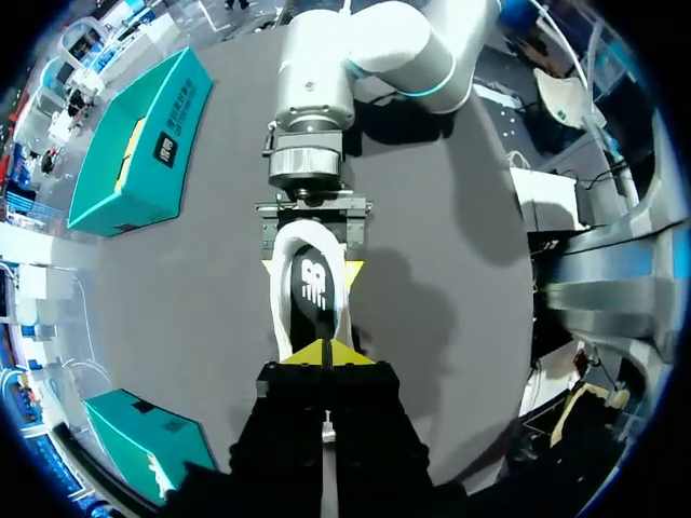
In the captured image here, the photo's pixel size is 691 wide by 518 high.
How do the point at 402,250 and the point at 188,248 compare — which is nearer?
the point at 402,250

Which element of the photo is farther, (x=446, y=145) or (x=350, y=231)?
(x=446, y=145)

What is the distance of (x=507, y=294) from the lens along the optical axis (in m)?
0.28

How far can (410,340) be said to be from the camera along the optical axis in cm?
29.2

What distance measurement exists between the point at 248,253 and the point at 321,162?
20.2cm

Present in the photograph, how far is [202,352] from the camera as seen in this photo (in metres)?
0.31

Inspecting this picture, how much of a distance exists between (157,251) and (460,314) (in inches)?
21.00

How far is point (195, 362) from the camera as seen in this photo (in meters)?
0.31

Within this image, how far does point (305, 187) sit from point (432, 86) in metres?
0.19

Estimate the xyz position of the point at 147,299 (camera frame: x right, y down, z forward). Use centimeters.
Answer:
(-37.1, 8.4, 33.1)

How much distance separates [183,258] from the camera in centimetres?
33.3

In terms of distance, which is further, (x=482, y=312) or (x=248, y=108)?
(x=248, y=108)

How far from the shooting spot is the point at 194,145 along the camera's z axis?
362mm

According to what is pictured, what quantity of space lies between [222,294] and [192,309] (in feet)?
0.23

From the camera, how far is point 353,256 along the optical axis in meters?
0.26

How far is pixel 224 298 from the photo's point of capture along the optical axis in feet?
1.05

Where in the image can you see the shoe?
(312, 287)

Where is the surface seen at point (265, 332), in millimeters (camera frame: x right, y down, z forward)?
(-103, 110, 308)
